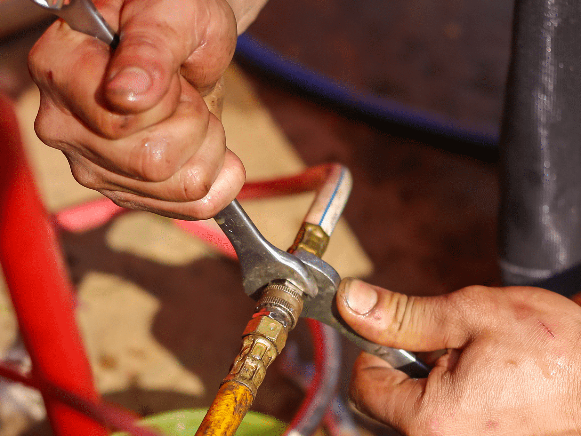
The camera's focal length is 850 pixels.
the brass fitting at [266, 333] width estimate - 18 millimeters.
